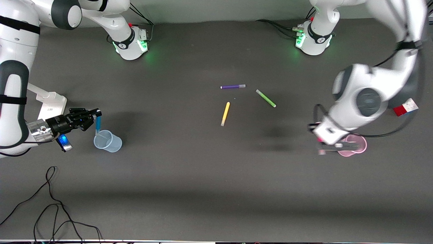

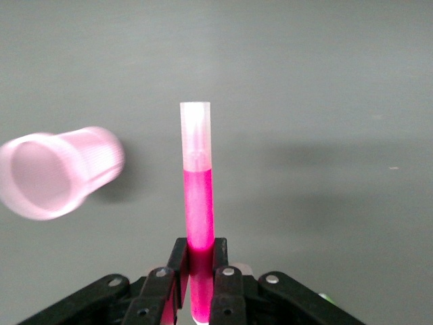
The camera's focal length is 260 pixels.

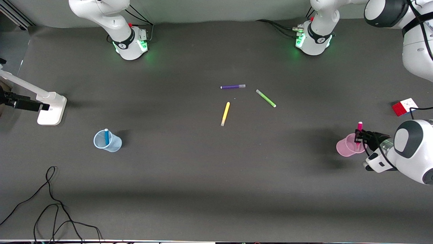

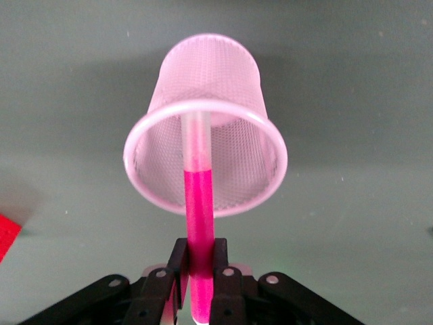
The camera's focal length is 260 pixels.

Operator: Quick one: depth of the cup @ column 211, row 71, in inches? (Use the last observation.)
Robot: 5.6 in
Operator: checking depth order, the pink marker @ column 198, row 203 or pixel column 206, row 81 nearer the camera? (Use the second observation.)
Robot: the pink marker @ column 198, row 203
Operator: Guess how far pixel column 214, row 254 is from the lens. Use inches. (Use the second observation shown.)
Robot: 5.5 in
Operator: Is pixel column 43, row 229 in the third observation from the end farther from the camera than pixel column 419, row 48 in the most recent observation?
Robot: yep
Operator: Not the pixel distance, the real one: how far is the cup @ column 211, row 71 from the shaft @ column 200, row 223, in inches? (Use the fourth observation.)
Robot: 3.3 in
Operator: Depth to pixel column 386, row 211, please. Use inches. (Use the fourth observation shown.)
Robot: 13.5 in
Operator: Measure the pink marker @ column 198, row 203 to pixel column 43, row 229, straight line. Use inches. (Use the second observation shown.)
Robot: 14.9 in
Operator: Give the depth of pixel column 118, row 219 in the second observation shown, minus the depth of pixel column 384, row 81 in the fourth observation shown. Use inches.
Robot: 6.9 in
